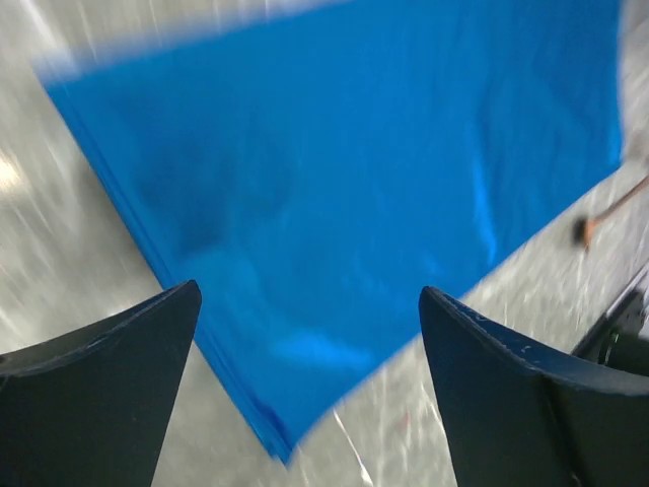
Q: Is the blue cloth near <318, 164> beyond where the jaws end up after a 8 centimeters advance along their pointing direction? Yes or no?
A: Yes
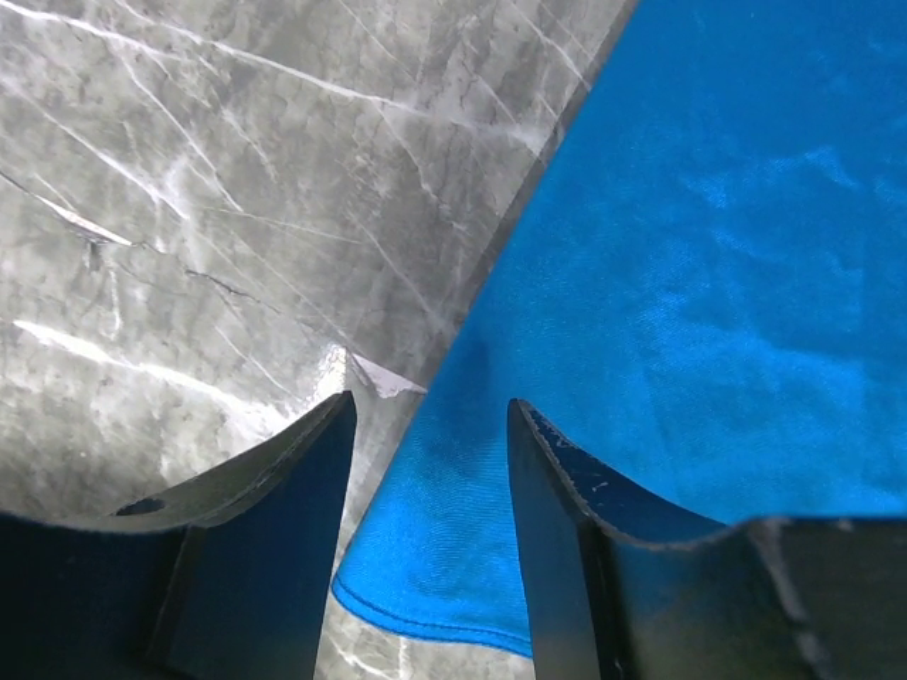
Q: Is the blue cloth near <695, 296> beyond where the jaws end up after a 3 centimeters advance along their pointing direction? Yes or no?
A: Yes
